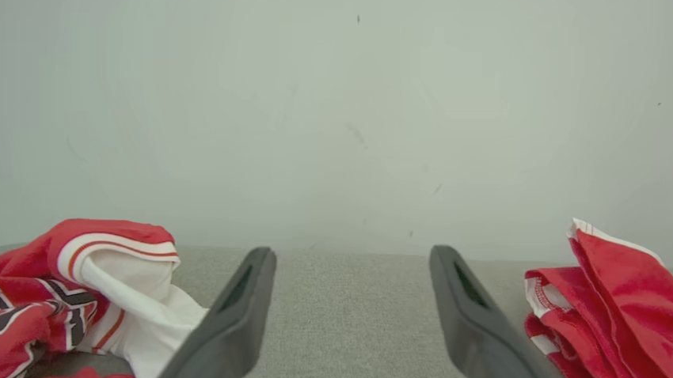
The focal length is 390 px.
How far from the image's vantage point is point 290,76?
59.1 centimetres

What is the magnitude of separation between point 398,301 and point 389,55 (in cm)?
40.4

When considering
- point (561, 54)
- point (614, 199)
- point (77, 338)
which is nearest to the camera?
point (77, 338)

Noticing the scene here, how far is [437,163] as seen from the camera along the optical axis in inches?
26.12

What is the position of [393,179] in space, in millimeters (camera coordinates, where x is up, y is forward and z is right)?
(16, 663, 97)

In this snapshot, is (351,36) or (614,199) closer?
(351,36)

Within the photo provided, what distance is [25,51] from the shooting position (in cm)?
53.8

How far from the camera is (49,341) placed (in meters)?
0.19

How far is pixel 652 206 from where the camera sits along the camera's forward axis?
75.0cm

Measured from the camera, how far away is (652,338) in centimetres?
22.3

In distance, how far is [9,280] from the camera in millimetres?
196

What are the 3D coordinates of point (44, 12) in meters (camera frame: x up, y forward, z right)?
(0.234, 0.527, -0.385)

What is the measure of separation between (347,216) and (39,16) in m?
0.52

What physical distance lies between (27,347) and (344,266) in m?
0.26

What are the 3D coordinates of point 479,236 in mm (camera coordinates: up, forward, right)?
(-89, 722, 271)

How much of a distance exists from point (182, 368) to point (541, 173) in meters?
0.75

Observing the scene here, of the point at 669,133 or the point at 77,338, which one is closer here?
the point at 77,338

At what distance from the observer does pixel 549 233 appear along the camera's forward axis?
74.2 cm

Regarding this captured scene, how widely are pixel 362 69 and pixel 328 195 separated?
0.672ft

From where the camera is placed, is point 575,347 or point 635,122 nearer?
point 575,347

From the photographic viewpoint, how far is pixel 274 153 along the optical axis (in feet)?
2.04

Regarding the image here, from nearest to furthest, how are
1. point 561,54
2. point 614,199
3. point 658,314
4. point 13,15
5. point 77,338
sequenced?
point 77,338, point 658,314, point 13,15, point 561,54, point 614,199

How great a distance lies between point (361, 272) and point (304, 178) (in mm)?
296
